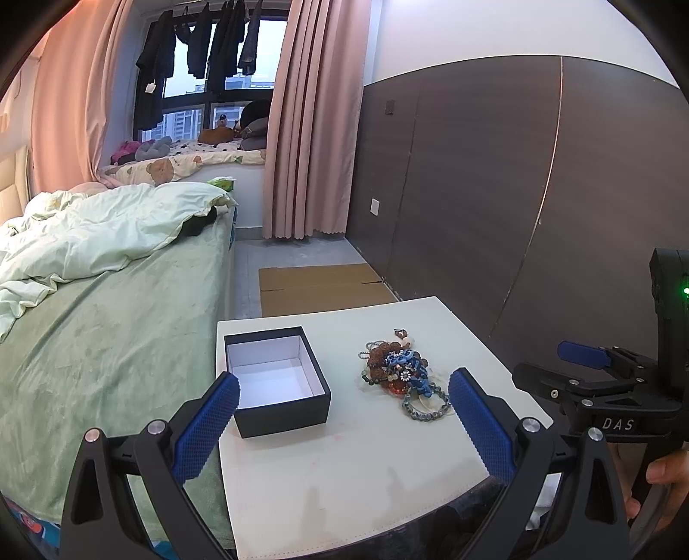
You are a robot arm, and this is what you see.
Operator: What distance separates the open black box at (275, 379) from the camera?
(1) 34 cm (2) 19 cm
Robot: 1
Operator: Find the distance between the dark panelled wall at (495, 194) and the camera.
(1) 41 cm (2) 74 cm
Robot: 2
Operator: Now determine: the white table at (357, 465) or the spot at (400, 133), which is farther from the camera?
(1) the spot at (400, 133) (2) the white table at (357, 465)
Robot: 1
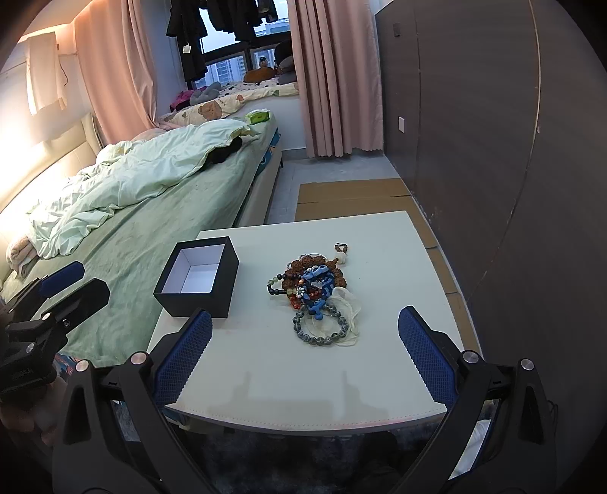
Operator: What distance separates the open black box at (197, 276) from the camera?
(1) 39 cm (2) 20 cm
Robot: 1
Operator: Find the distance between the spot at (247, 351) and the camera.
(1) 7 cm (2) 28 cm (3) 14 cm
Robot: 2
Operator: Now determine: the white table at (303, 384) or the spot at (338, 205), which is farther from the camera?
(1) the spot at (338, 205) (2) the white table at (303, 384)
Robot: 1
